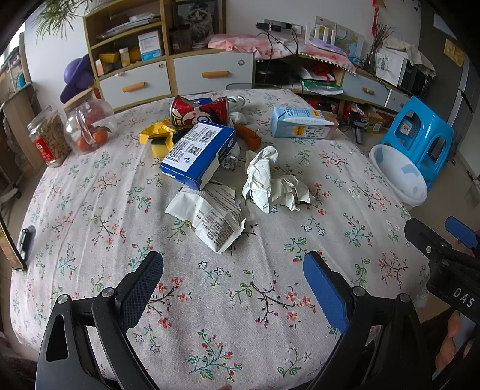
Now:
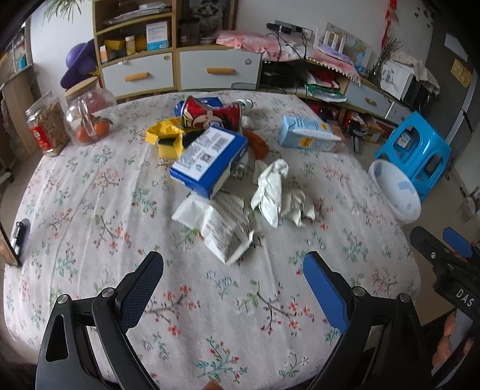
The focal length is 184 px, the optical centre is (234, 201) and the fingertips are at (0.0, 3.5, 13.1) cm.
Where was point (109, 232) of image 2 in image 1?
[107, 230]
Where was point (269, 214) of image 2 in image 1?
[259, 200]
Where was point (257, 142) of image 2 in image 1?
[249, 135]
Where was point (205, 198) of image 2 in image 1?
[195, 190]
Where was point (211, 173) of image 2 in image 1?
[199, 164]
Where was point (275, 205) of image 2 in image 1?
[265, 190]
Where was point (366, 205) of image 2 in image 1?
[367, 188]
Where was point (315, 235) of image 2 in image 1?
[313, 221]
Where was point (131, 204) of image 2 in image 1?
[126, 202]
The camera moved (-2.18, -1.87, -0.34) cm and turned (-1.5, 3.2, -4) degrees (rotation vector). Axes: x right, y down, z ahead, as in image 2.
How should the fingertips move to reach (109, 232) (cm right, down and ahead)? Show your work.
Match in image 1: (107, 230)
Lens distortion: too large to triangulate
Depth ~ 18.8 cm
Right of the camera ~ -15.5 cm
Down from the camera ~ 3.8 cm
Offset = (right, down, depth) - fingertips = (-15.5, 3.8, 18.8) - (0.0, 3.5, 13.1) = (-15.5, 0.3, 5.7) cm
Is that point where the fingertips would close? no
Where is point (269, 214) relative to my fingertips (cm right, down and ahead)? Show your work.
Match in image 1: (259, 200)
Lens distortion: small
Without the rotation = (259, 200) rotated by (1.5, -3.2, 4) degrees = (249, 197)
Shift in x = 249 - 269 = -20 px
Pixels from centre = 249 - 234 = 15 px
Depth = (focal length * move right - pixels from centre * move ahead) / shift = (184 * (-2.18) - 15 * (-0.34)) / (-20) = (-401.12 - (-5.1)) / (-20) = -396.02 / (-20) = 19.8 cm
Right of the camera = (x - centre x) * depth / focal length = (269 - 234) * 19.8 / 184 = 3.8 cm
Down from the camera = (y - centre y) * depth / focal length = (214 - 201) * 19.8 / 184 = 1.4 cm
Offset = (right, down, depth) - fingertips = (3.8, 1.4, 19.8) - (0.0, 3.5, 13.1) = (3.8, -2.1, 6.7) cm
Is that point where the fingertips would close? no
